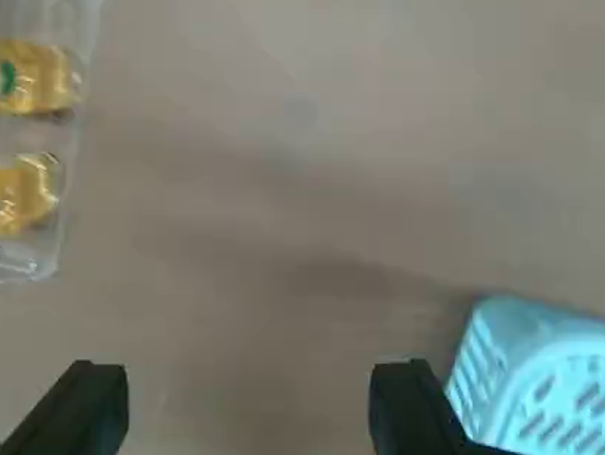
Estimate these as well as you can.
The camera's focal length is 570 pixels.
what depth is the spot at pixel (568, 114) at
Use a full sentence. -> The spot at pixel (568, 114) has a depth from the camera of 54.8 cm.
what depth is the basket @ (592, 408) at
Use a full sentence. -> The basket @ (592, 408) has a depth from the camera of 62.3 cm.
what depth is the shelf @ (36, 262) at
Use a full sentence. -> The shelf @ (36, 262) has a depth from the camera of 57.2 cm.
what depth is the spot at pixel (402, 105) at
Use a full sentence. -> The spot at pixel (402, 105) has a depth from the camera of 54.2 cm.
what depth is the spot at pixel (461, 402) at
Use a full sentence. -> The spot at pixel (461, 402) has a depth from the camera of 54.2 cm.
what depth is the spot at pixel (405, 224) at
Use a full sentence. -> The spot at pixel (405, 224) has a depth from the camera of 57.1 cm.
